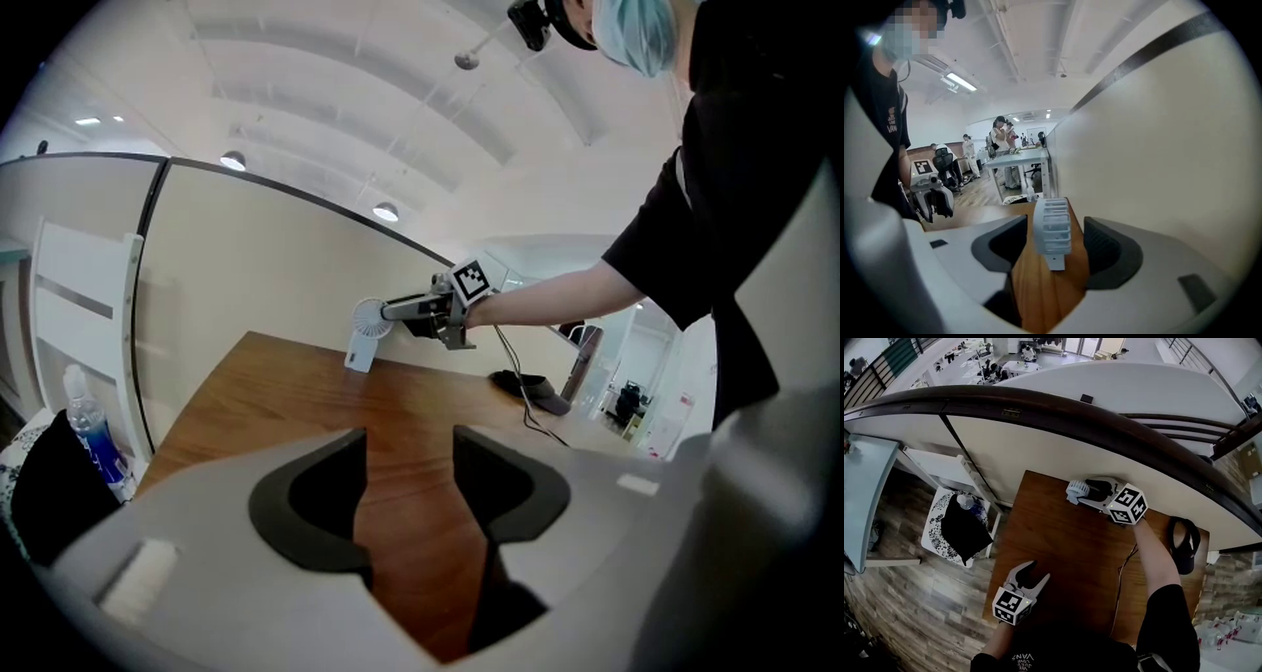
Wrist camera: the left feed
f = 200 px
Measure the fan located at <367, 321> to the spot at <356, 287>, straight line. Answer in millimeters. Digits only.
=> 95
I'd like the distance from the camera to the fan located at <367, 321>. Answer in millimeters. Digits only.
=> 319
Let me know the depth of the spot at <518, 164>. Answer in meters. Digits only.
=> 2.370
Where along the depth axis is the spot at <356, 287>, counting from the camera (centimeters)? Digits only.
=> 37.4
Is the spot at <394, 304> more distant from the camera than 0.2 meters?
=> yes
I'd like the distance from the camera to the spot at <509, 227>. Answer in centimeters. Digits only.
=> 246.5
